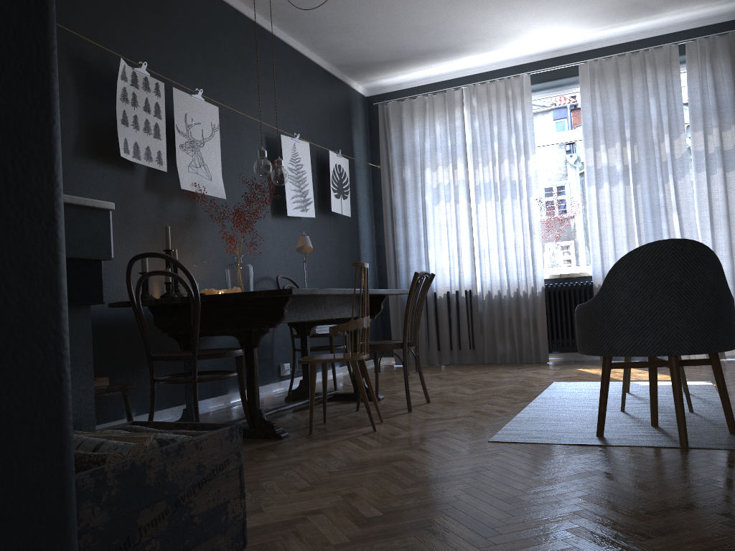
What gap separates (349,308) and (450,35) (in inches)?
120

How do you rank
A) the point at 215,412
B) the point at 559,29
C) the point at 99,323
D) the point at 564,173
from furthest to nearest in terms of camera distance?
the point at 564,173, the point at 559,29, the point at 215,412, the point at 99,323

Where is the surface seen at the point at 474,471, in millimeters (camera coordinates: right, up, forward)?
(389, -672, 2305)

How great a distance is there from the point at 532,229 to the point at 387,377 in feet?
6.51

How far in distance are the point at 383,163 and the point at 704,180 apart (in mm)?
3025

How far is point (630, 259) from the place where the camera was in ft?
8.26

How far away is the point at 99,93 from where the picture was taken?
355cm

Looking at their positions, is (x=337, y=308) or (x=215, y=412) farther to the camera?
(x=215, y=412)

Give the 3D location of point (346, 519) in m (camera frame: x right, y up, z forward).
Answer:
(-0.06, -0.68, 1.86)

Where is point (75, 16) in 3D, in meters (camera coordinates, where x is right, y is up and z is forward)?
(-1.58, 1.46, 3.44)

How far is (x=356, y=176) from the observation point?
261 inches

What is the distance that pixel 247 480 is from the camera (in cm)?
236

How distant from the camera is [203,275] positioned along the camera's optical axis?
4.27 m

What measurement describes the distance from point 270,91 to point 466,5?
5.68 ft

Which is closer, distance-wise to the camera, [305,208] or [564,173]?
[305,208]

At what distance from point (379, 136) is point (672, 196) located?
3.01 meters

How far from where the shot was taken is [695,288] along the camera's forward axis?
97.3 inches

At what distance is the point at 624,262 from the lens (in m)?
2.53

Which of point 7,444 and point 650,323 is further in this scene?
point 650,323

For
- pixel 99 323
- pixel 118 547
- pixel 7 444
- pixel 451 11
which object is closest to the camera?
pixel 7 444

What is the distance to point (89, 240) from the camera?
1819 millimetres

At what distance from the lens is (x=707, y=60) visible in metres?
5.50

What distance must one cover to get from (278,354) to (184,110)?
1985 millimetres
